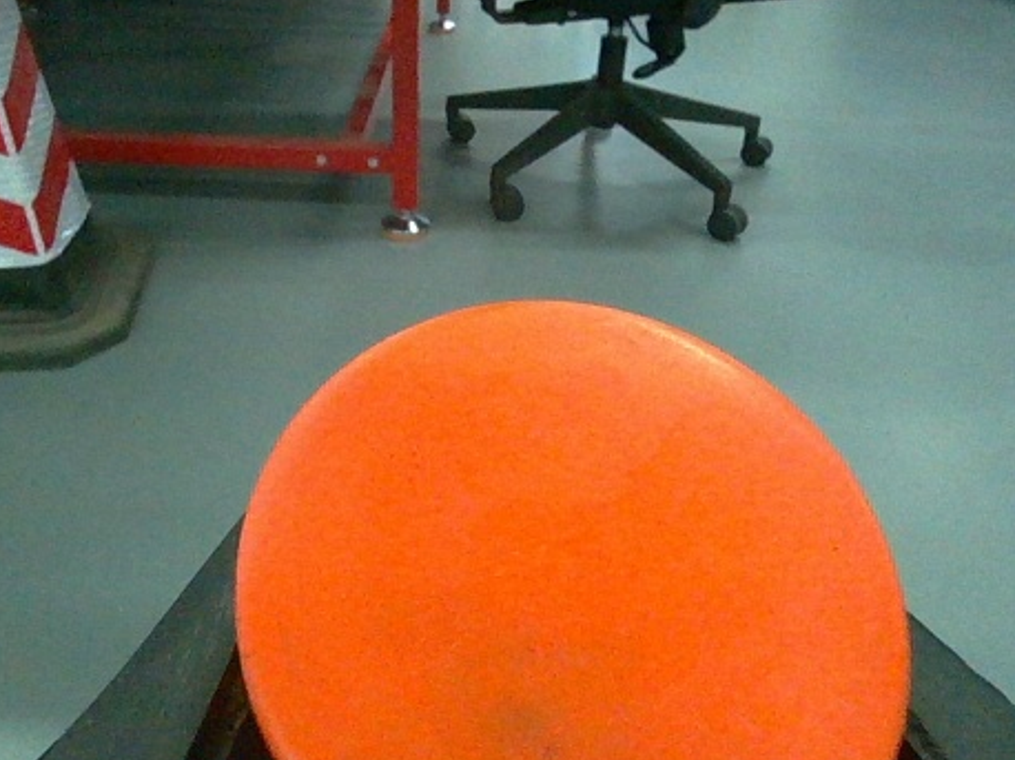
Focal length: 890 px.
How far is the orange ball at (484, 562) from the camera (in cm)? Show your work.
True size ≈ 4.8 cm
Edges: (238, 562), (894, 562)
Apparent size = 894 - 238 = 656 px
Distance from the camera = focal length × true size / apparent size = 890 × 4.8 / 656 = 6.5 cm
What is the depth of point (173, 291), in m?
1.296
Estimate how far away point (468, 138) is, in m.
1.825
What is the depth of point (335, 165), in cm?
140.1
